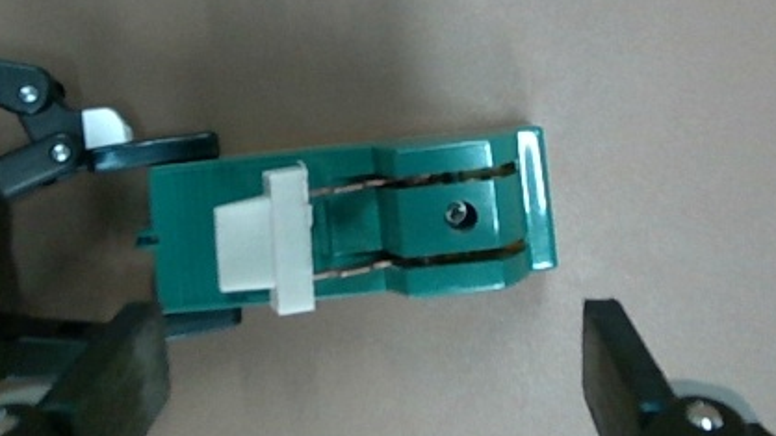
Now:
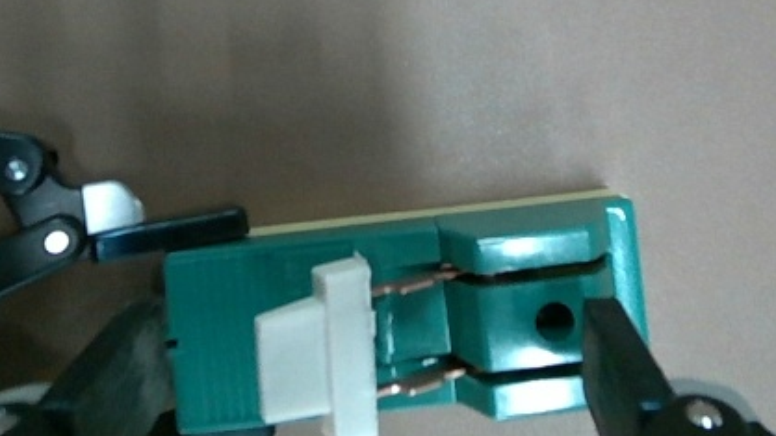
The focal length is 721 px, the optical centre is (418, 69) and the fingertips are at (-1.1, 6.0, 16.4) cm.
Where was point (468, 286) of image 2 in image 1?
[392, 190]
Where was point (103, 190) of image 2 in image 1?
[99, 114]
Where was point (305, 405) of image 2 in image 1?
[255, 279]
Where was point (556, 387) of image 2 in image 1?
[463, 271]
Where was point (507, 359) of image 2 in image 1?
[421, 247]
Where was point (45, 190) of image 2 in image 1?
[52, 111]
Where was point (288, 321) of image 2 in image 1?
[241, 211]
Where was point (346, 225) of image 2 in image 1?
[302, 150]
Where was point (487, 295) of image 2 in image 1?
[404, 196]
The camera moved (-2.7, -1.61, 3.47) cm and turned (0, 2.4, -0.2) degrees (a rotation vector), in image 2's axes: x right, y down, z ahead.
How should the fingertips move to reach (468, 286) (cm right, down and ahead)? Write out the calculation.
In image 1: (392, 190)
Lens distortion: small
Without the rotation = (392, 190) rotated by (0, -2.4, 0.2) degrees = (361, 190)
Shift in x = 361 - 468 = -107 px
Pixels from centre = 361 - 418 = -57 px
Depth = (focal length × move right - pixels from centre × move ahead) / shift = (721 × (-2.7) - (-57) × 3.47) / (-107) = (-1946.7 - (-197.79)) / (-107) = -1748.91 / (-107) = 16.3 cm
Right of the camera = (x - centre x) × depth / focal length = (468 - 418) × 16.3 / 721 = 1.1 cm
Down from the camera = (y - centre y) × depth / focal length = (286 - 69) × 16.3 / 721 = 4.9 cm
From the fingertips = (right, down, depth) - fingertips = (1.1, 4.9, 16.3) - (-1.1, 6.0, 16.4) = (2.2, -1.1, -0.1) cm
Between the fingers? maybe
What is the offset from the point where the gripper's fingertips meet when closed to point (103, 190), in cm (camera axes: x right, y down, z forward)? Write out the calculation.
In image 1: (99, 114)
Lens distortion: small
Without the rotation = (99, 114) rotated by (0, -2.4, 0.2) degrees = (62, 114)
Shift in y = 114 - 190 = -76 px
Pixels from centre = 114 - 69 = 45 px
Depth = (focal length × move down - pixels from centre × move ahead) / shift = (721 × (-1.61) - 45 × 3.47) / (-76) = (-1160.81 - 156.15) / (-76) = -1316.96 / (-76) = 17.3 cm
Right of the camera = (x - centre x) × depth / focal length = (103 - 418) × 17.3 / 721 = -7.6 cm
Down from the camera = (y - centre y) × depth / focal length = (190 - 69) × 17.3 / 721 = 2.9 cm
From the fingertips = (right, down, depth) - fingertips = (-7.6, 2.9, 17.3) - (-1.1, 6.0, 16.4) = (-6.5, -3.1, 0.9) cm
Between the fingers? no
